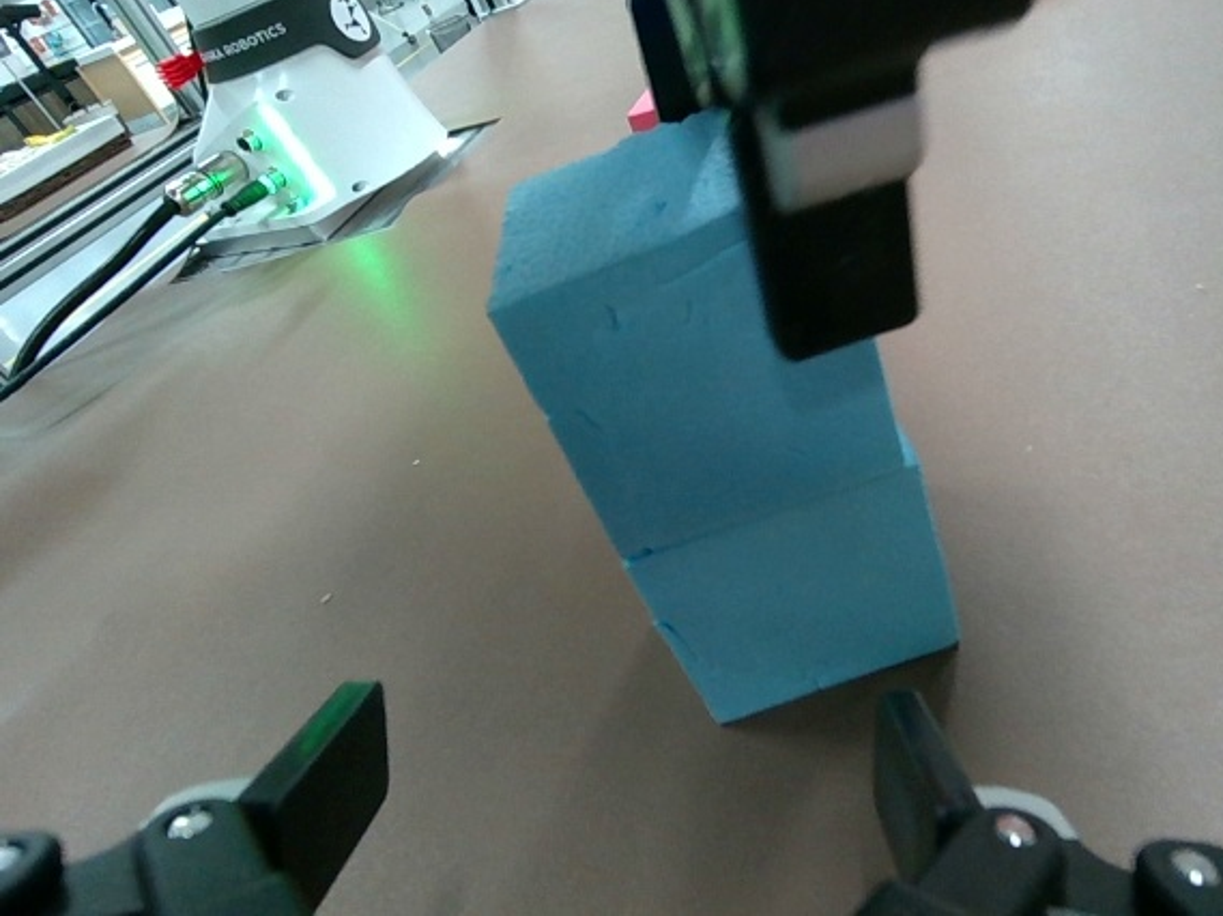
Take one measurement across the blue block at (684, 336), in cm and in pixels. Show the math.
Actual size: about 7.7 cm
Edge pixels: (588, 160), (779, 509)
Size in the image = sqrt((779 - 588)^2 + (509 - 160)^2) = 398 px
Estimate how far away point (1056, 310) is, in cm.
28.3
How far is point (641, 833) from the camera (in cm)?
18.8
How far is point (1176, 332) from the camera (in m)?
0.256
